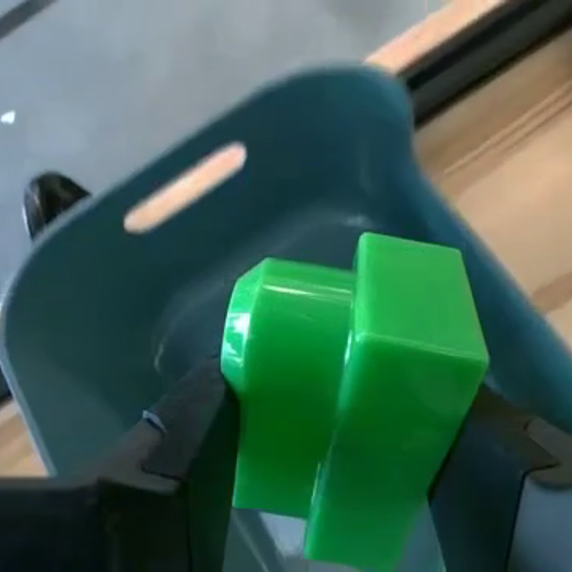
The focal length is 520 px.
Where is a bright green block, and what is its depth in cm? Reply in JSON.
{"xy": [413, 372], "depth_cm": 7.7}
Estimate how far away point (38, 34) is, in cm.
138.4
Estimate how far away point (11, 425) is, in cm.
23.0
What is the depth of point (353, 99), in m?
0.165
